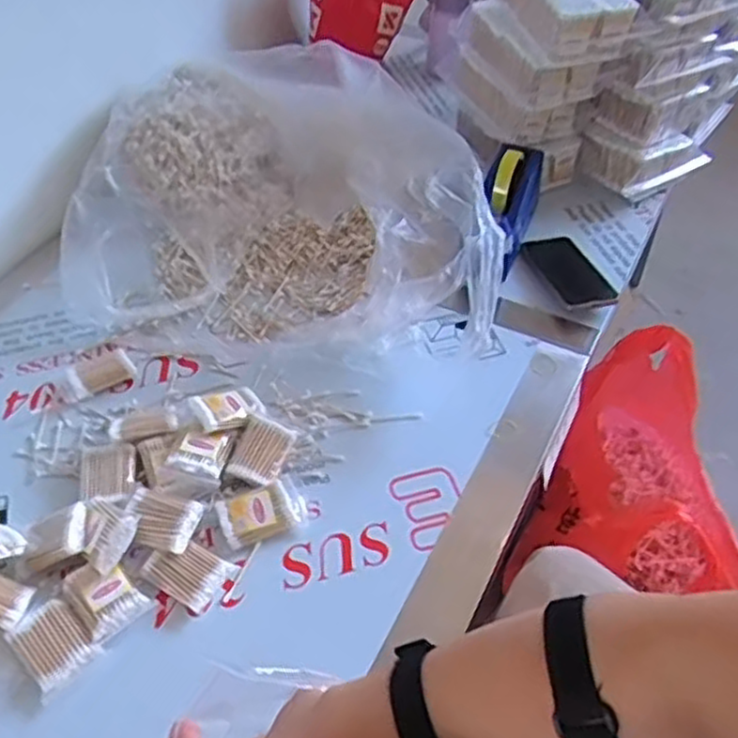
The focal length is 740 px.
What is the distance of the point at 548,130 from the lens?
110.0 centimetres

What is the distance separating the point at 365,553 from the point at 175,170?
24.69 inches

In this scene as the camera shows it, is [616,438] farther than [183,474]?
Yes

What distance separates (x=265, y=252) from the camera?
1.035m

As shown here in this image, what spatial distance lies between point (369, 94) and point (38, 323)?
1.775 feet

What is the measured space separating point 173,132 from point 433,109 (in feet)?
1.638

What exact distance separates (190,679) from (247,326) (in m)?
0.434

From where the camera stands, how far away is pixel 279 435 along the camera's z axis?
2.635 feet

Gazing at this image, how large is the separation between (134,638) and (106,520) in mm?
113

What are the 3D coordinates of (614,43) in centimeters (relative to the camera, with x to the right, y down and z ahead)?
(30.6, -40.5, 92.4)

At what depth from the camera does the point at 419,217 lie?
91.5 cm

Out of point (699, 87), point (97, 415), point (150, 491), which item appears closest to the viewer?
point (150, 491)

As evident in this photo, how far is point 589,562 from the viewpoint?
69.2cm

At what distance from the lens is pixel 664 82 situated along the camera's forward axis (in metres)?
1.001

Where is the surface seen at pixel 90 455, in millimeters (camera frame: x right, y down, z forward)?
(-296, 92, 788)

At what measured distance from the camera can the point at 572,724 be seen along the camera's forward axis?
1.107ft

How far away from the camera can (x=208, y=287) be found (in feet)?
3.186

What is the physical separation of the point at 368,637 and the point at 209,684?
150 mm

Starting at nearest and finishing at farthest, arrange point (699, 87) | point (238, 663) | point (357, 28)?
point (238, 663) < point (699, 87) < point (357, 28)

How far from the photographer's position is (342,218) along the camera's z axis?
1.070 meters

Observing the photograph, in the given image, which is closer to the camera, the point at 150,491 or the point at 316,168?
the point at 150,491

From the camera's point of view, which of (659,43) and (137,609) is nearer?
(137,609)

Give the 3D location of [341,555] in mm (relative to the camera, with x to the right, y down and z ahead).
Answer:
(-28, 185, 737)
